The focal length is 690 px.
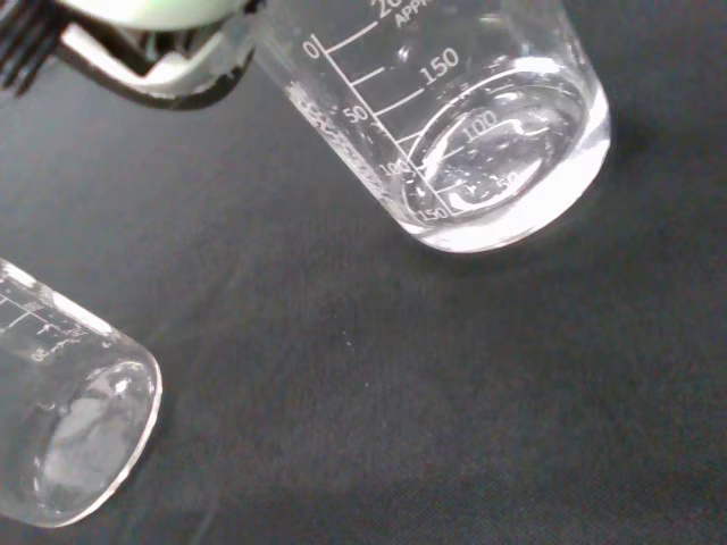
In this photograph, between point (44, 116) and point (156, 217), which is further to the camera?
point (44, 116)

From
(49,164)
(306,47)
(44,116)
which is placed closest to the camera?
(306,47)

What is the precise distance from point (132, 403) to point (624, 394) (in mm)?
146

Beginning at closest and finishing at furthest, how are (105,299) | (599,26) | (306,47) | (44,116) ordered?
1. (306,47)
2. (599,26)
3. (105,299)
4. (44,116)

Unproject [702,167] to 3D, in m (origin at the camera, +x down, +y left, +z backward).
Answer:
(-0.024, -0.075, -0.156)

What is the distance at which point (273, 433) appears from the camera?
18.5cm

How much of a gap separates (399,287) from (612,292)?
59 mm

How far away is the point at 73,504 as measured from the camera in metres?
0.20

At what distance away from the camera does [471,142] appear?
0.15m

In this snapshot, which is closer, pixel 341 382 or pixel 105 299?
pixel 341 382

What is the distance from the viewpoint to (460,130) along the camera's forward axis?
0.494ft

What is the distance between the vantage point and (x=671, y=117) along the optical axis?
169 mm

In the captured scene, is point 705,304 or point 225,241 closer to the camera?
point 705,304

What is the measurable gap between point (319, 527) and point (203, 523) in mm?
39

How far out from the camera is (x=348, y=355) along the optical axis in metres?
0.19

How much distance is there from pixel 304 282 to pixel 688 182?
0.11 meters

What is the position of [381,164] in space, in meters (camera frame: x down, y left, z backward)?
(-0.026, -0.003, -0.161)

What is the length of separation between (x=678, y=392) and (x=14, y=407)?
17.0 centimetres

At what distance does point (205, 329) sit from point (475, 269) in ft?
0.33

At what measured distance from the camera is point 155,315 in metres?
0.26

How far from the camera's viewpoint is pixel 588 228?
6.46 inches

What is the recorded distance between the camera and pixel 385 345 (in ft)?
0.59

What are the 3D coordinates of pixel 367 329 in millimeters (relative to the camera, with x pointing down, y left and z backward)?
(15, 0, -187)
